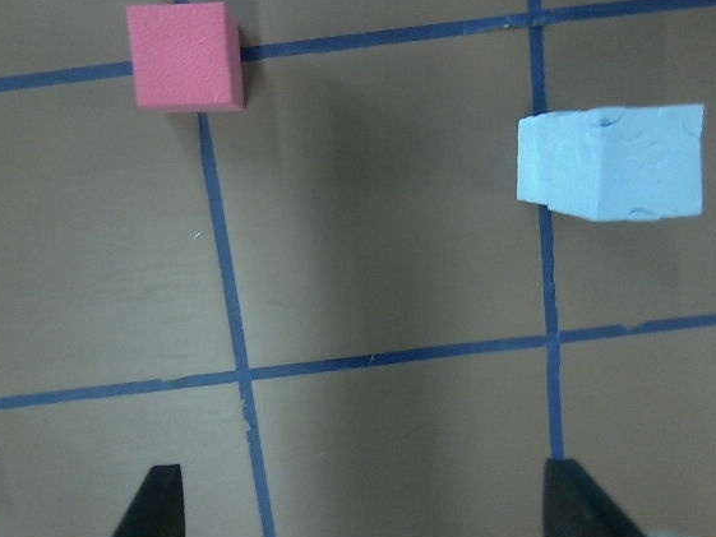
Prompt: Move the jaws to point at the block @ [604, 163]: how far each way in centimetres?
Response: 14.3 to the right / 9.2 up

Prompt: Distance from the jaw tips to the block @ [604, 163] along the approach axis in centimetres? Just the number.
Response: 17.2

